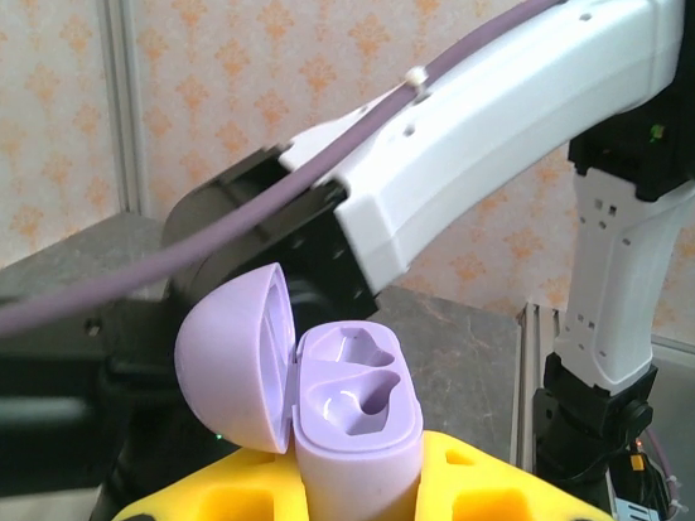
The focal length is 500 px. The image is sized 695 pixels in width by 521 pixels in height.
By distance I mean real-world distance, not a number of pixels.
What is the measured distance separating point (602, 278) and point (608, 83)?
0.168m

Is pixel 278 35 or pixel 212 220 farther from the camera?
pixel 278 35

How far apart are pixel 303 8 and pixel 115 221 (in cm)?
46.9

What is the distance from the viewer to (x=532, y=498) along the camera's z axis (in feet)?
0.210

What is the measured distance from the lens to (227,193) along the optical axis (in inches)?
7.68

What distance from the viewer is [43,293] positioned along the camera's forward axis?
652 mm

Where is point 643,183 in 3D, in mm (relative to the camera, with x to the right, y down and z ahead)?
(167, -43, 277)

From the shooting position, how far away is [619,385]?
1.300ft

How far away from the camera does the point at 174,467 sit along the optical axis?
19.6 centimetres

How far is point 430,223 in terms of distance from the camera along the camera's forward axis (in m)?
0.201

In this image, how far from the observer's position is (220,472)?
0.072 m

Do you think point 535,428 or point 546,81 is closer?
point 546,81

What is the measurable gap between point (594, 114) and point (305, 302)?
15.9 cm

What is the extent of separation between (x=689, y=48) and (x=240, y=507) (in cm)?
26.1

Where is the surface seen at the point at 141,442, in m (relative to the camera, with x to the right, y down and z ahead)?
(-0.083, 0.074, 0.198)

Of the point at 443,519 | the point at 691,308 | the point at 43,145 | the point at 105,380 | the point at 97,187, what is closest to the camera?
the point at 443,519

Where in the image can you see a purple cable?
[172,263]

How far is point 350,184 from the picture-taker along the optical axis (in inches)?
6.93
